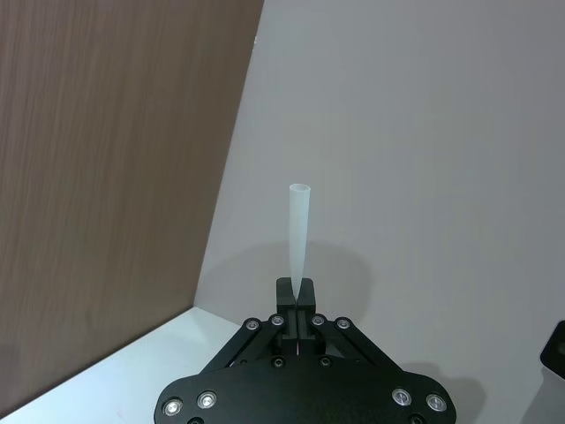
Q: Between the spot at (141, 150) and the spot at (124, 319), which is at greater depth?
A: the spot at (124, 319)
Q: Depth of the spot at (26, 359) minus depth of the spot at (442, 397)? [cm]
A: about 32.3 cm
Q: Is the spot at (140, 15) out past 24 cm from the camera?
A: yes
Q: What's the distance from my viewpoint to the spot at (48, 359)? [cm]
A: about 45.8 cm
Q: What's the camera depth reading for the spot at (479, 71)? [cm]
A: about 58.7 cm
